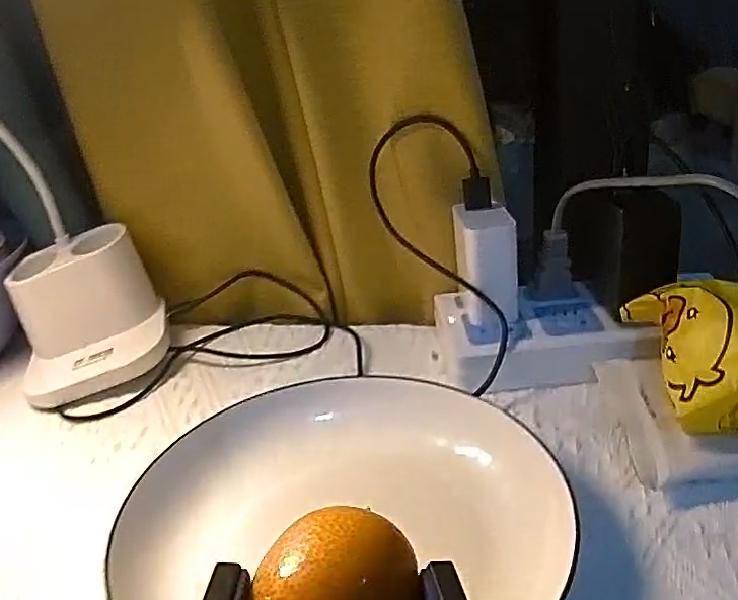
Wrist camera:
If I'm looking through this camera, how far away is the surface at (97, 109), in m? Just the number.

0.358

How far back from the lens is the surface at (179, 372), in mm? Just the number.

377

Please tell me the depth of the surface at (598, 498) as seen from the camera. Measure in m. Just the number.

0.249

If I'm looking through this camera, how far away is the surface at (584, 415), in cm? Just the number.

30.0

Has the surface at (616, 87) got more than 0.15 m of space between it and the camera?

Yes.

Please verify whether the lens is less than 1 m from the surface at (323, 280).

Yes.

